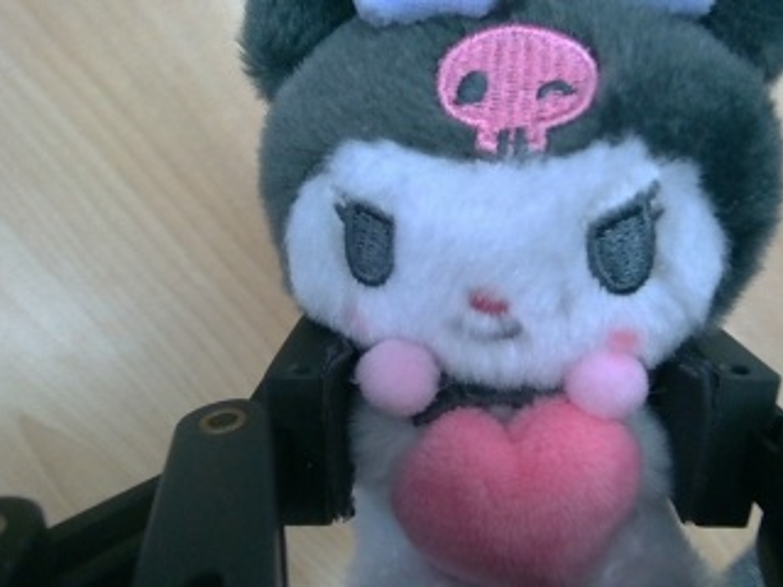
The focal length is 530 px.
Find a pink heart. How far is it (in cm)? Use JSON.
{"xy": [515, 492], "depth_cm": 6.7}
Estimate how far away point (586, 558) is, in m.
0.07
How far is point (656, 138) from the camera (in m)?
0.07
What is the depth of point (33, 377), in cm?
25.5
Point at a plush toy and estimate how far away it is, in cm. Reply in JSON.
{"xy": [522, 150], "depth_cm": 6.6}
